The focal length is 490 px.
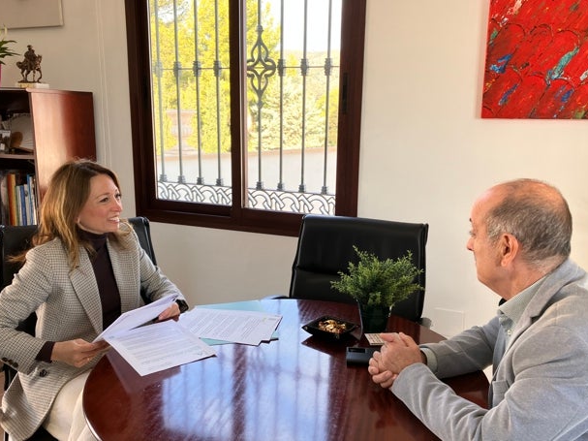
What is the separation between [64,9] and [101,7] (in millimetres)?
256

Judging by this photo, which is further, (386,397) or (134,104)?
(134,104)

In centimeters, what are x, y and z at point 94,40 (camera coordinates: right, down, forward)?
(-117, -105, 288)

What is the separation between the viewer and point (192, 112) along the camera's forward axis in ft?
9.44

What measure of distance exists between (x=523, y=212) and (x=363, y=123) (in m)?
1.58

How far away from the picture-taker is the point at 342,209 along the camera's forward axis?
2599 millimetres

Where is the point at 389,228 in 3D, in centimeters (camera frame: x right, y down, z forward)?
(38, 3, 194)

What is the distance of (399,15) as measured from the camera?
2.30m

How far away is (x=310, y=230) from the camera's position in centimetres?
204

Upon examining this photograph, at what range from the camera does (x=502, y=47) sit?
7.12ft

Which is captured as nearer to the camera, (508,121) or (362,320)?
(362,320)

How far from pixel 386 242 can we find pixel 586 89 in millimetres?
1111

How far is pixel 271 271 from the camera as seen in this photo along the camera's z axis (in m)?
2.79

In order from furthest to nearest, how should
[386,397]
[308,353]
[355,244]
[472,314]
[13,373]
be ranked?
1. [472,314]
2. [355,244]
3. [13,373]
4. [308,353]
5. [386,397]

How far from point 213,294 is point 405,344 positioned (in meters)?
1.88

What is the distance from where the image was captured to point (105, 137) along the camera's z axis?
117 inches

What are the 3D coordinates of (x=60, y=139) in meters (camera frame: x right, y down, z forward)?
(-1.31, -0.46, 2.76)

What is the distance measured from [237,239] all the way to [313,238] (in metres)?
0.91

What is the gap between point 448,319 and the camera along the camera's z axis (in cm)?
248

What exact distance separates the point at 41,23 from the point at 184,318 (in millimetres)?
2331

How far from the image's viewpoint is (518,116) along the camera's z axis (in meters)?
2.21

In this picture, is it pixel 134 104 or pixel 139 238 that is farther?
pixel 134 104

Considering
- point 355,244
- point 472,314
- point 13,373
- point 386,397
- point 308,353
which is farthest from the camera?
point 472,314
